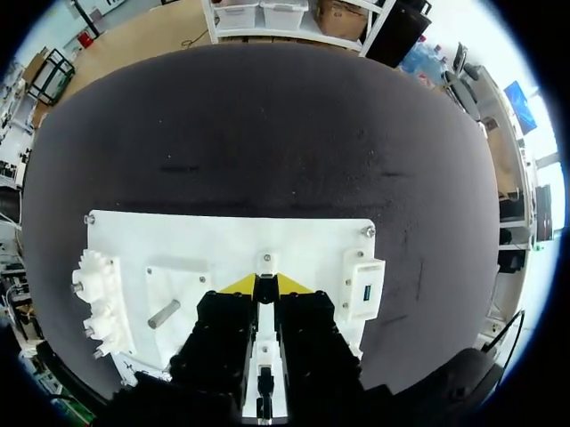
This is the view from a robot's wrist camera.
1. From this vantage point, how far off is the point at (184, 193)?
149 mm
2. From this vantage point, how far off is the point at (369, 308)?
122 mm
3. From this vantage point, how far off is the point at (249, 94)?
162 mm
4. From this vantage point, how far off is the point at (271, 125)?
160 mm
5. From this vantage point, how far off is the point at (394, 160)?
166 mm
